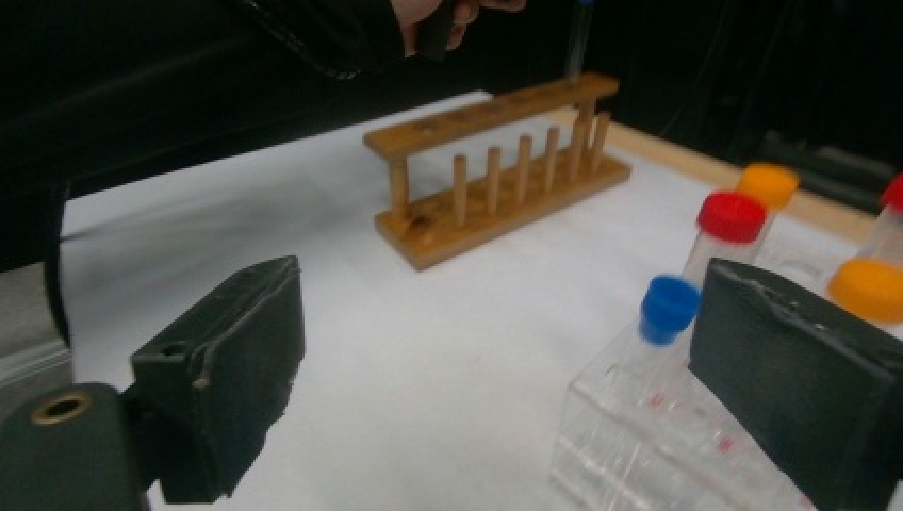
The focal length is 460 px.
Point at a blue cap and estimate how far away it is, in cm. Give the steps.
Position in the image: (669, 307)
Edges: (655, 343), (681, 278)
Span in pixels = √((681 - 655)² + (343 - 278)²) = 70 px
Actual span ≈ 2.3 cm
Depth = focal length · actual span / span in pixels = 460 · 2.3 / 70 = 15.1 cm
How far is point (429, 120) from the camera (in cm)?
34.9
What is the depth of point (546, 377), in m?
0.263
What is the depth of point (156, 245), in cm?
37.0
